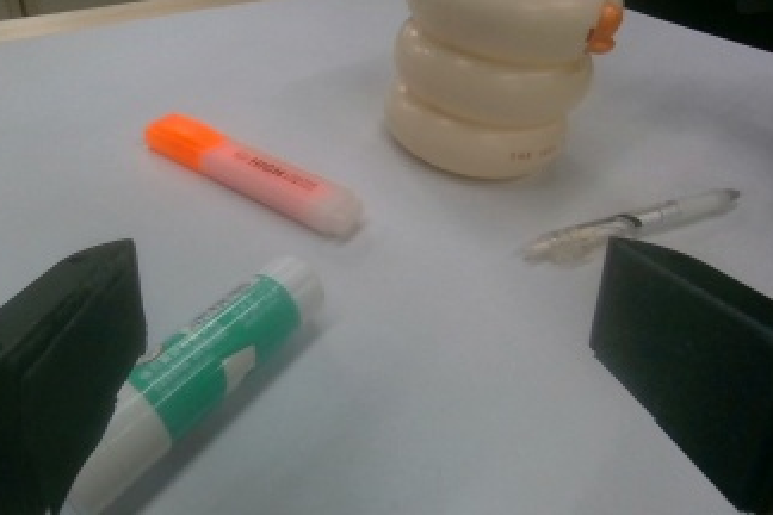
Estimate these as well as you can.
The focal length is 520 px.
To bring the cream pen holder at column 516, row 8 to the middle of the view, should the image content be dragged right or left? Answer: left
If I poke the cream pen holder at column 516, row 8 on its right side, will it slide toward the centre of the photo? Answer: yes
